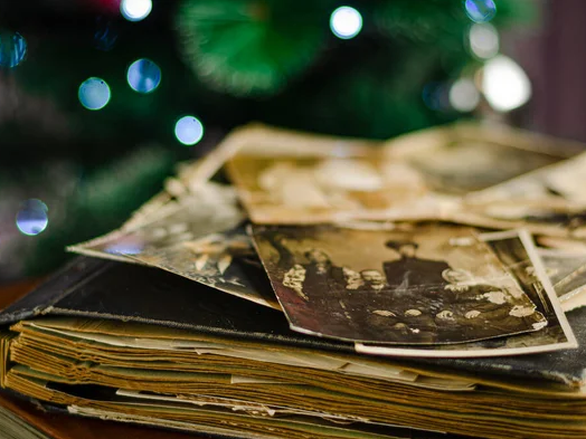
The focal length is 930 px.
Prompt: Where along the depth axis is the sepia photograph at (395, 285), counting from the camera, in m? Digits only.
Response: 0.395

